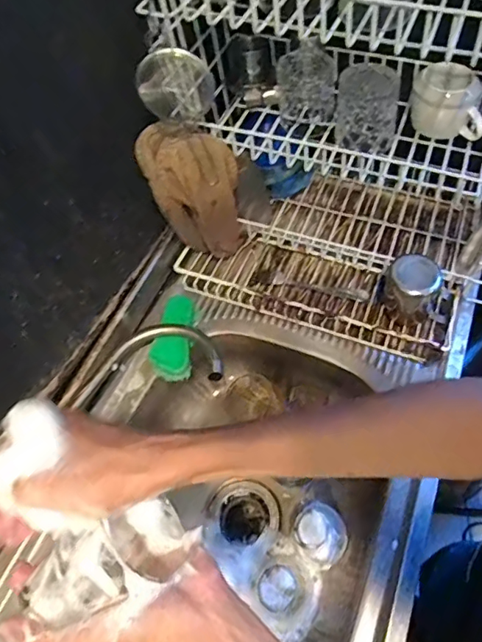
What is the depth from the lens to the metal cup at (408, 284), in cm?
73.5
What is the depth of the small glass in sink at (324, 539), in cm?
68.5
